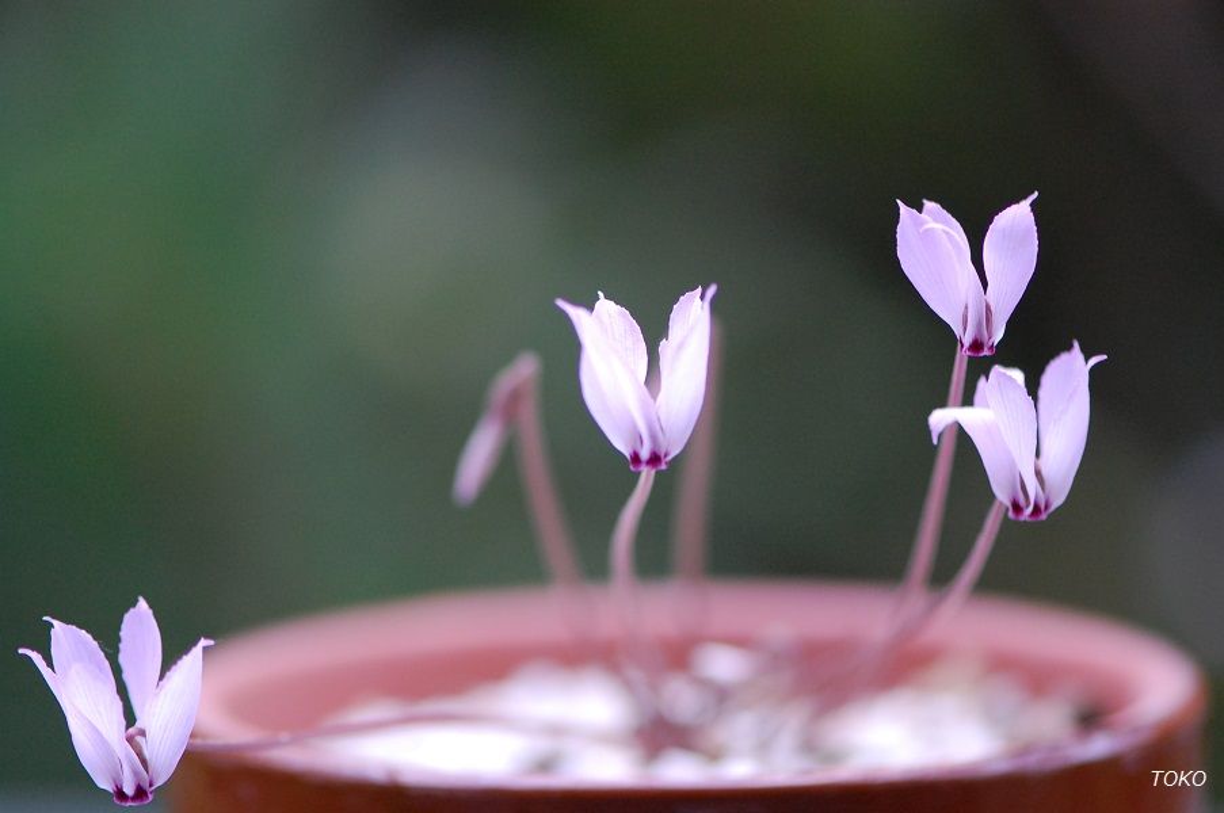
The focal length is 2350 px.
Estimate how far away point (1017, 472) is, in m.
0.220
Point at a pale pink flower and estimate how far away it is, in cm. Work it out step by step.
Pixel: (1024, 430)
Edges: (1009, 514), (1072, 343)
Size in the image = √((1072 - 1009)² + (514 - 343)²) = 182 px
Actual size ≈ 1.7 cm
Depth = focal length × actual size / size in the image = 2350 × 1.7 / 182 = 22.0 cm
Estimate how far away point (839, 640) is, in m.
0.358
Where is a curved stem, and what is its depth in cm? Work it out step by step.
Pixel: (391, 721)
Edges: (187, 745), (618, 737)
Size in the image = √((618 - 187)² + (745 - 737)²) = 431 px
Actual size ≈ 4.3 cm
Depth = focal length × actual size / size in the image = 2350 × 4.3 / 431 = 23.4 cm
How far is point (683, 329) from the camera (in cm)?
20.8
